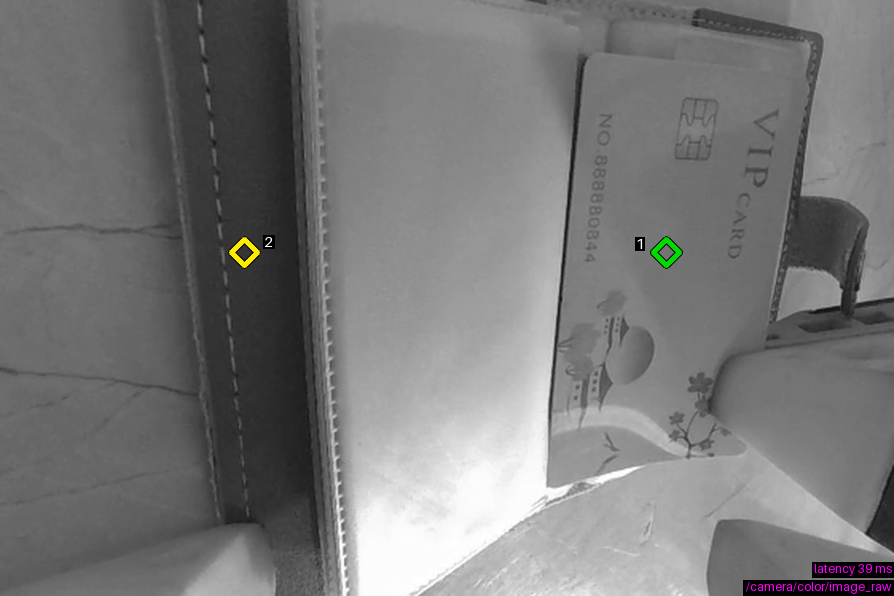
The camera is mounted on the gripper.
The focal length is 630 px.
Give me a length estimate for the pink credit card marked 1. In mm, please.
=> 86 mm
